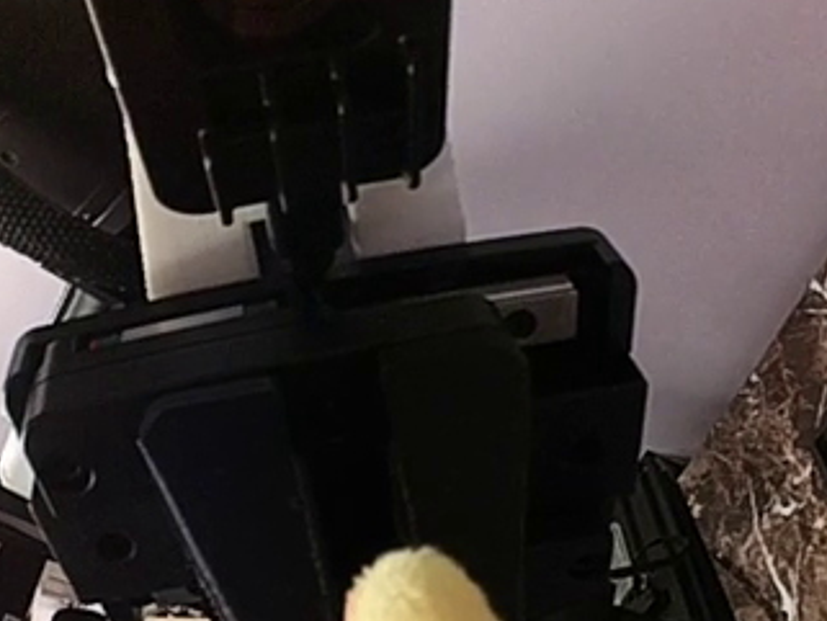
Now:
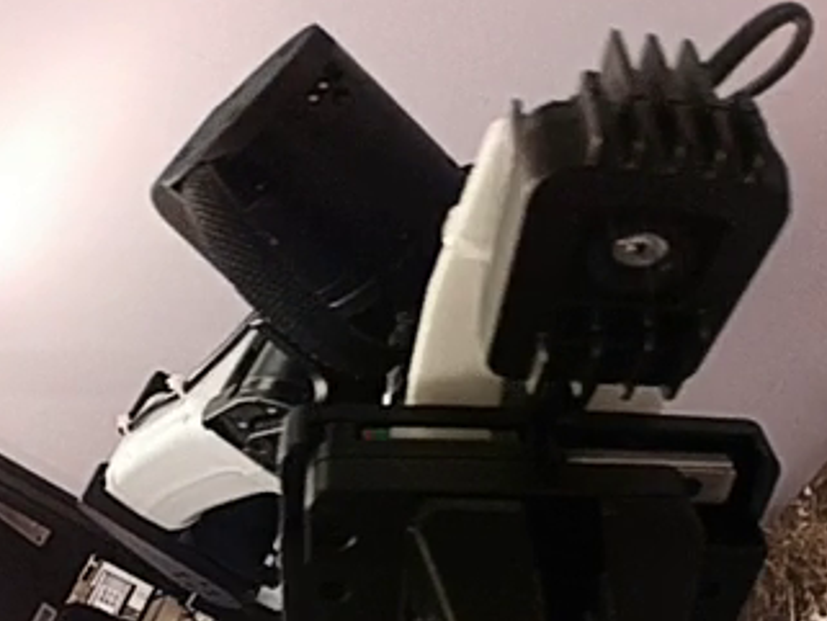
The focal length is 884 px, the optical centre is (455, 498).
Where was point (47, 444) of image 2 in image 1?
out of view
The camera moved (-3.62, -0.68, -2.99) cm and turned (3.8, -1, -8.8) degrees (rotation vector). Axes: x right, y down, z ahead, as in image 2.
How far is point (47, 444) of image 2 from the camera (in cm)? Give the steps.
Same point in image 1: out of view, so can't triangulate
Depth ≈ 75.6 cm
